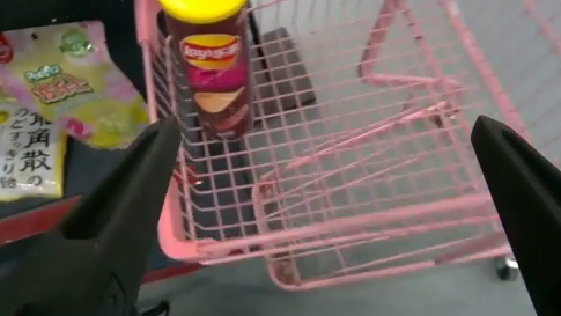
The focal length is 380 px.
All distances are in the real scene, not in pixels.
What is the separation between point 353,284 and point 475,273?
0.29 meters

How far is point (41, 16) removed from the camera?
0.62 meters

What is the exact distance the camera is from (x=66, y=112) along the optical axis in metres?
0.53

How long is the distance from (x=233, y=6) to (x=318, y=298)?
0.81m

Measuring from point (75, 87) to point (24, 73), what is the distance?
59 millimetres

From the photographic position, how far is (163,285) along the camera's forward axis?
1011 mm

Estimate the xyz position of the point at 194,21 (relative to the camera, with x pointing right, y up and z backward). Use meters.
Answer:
(-0.064, 0.102, -0.282)

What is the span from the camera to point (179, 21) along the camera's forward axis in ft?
0.95

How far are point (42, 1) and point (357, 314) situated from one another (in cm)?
88.2

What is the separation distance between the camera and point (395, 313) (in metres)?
0.88

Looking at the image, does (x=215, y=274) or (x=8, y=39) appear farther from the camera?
(x=215, y=274)

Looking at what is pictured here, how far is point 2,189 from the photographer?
23.00 inches

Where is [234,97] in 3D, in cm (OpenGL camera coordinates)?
(-4.7, 6.1, -39.0)

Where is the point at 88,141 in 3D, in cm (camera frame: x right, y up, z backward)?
(-28.6, 2.4, -57.8)

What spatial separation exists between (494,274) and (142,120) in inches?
33.05

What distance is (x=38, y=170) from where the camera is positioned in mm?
588

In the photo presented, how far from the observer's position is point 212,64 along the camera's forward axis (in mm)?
336

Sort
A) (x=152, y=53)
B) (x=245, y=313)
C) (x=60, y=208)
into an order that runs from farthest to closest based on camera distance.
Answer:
(x=245, y=313)
(x=60, y=208)
(x=152, y=53)

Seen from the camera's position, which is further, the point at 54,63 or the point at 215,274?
the point at 215,274

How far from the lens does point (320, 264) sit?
3.140ft

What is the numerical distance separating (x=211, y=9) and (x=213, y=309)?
2.787 feet

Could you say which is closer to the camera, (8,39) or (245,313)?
(8,39)

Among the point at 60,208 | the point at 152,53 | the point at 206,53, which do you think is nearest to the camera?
the point at 206,53
